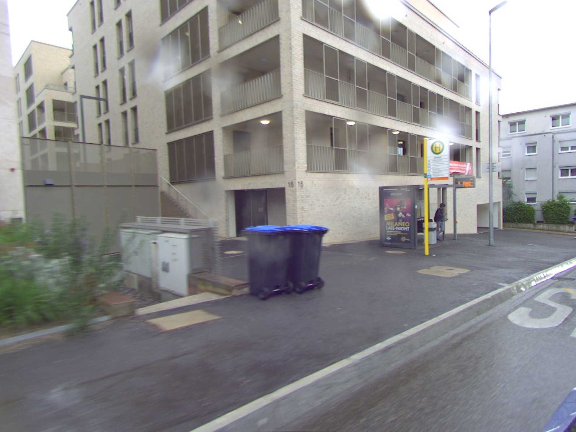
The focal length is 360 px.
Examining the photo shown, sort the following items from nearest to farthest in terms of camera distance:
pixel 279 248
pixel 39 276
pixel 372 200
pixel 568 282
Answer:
pixel 39 276, pixel 279 248, pixel 568 282, pixel 372 200

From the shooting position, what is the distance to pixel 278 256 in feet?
18.0

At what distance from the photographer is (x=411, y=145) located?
66.5 feet

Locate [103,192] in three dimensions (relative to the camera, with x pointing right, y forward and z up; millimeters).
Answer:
(-6871, 13570, 847)

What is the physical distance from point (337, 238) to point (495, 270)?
303 inches

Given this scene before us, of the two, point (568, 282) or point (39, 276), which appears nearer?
point (39, 276)

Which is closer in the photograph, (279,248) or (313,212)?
(279,248)

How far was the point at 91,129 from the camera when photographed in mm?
30217

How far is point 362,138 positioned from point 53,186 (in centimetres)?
1257

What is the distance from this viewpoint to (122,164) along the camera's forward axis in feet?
46.6

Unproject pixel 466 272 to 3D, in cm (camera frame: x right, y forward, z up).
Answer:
(411, 812, -126)

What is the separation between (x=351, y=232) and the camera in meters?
16.3

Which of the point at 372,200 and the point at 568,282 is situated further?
the point at 372,200

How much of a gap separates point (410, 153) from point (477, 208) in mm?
11964

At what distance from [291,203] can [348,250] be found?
3046 millimetres

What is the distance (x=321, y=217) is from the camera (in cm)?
1481

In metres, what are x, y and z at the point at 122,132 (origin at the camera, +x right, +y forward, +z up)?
(-11.77, 25.84, 5.77)

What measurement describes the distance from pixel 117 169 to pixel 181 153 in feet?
20.5

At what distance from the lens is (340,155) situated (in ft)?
51.5

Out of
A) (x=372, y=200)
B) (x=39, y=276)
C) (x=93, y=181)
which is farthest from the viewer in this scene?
(x=372, y=200)

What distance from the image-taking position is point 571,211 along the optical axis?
3567 centimetres

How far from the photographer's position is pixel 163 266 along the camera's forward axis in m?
7.26

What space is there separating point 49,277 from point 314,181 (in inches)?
433
